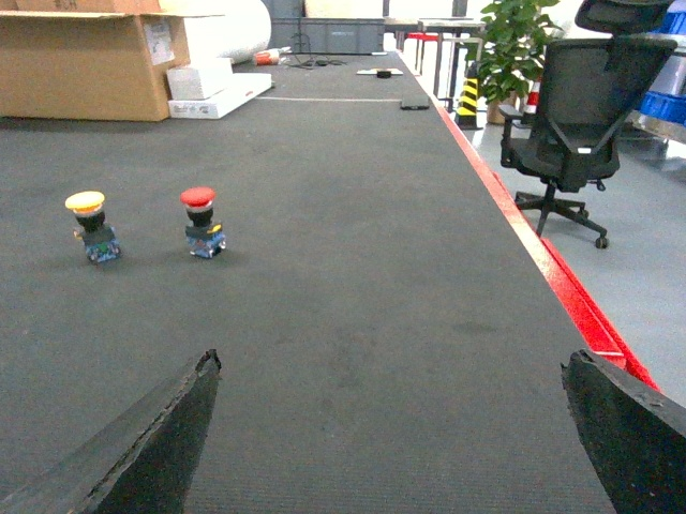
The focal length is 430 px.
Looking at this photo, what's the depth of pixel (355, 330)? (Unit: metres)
0.411 metres
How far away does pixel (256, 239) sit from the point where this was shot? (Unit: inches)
22.6 inches
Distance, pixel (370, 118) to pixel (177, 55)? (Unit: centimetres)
56.5 centimetres
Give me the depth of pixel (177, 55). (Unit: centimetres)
119.0 centimetres
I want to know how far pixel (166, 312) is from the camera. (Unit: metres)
0.435 metres
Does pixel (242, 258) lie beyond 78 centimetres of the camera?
No
